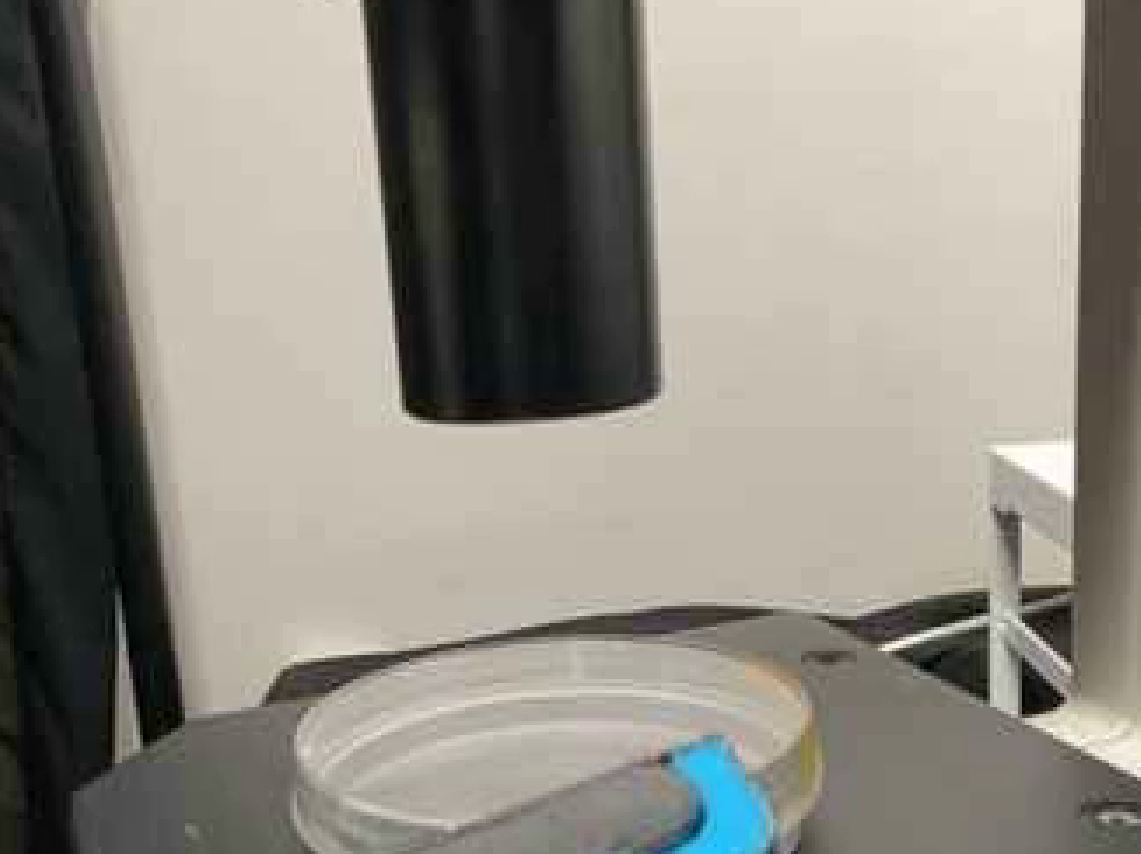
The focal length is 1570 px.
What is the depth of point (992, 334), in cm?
100.8
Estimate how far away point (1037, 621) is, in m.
0.844
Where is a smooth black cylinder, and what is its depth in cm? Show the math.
Pixel: (502, 43)
Edge pixels: (382, 186), (647, 172)
Span in the image = √((647 − 382)² + (186 − 172)²) = 265 px
Physical span ≈ 4.0 cm
Depth = focal length × physical span ÷ span in the image = 1570 × 4.0 ÷ 265 = 23.7 cm
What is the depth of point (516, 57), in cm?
21.9
